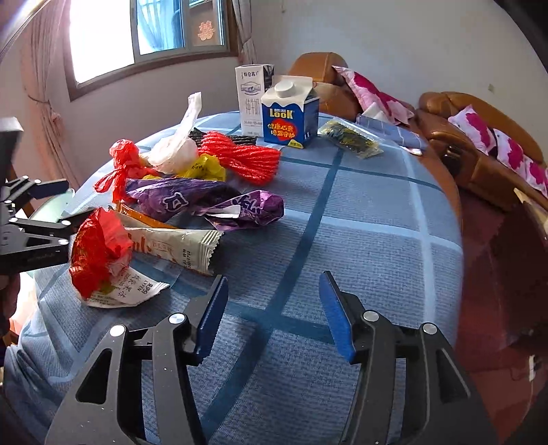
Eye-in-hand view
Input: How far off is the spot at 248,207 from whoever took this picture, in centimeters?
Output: The spot at 248,207 sits 16.7 cm from the camera.
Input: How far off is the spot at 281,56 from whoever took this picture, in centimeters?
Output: The spot at 281,56 sits 191.2 cm from the camera.
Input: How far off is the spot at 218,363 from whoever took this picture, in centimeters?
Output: The spot at 218,363 sits 9.8 cm from the camera.
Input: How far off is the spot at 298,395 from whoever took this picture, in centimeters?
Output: The spot at 298,395 sits 8.2 cm from the camera.
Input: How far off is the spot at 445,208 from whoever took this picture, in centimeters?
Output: The spot at 445,208 sits 18.3 cm from the camera.
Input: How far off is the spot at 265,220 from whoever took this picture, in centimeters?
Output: The spot at 265,220 sits 16.8 cm from the camera.
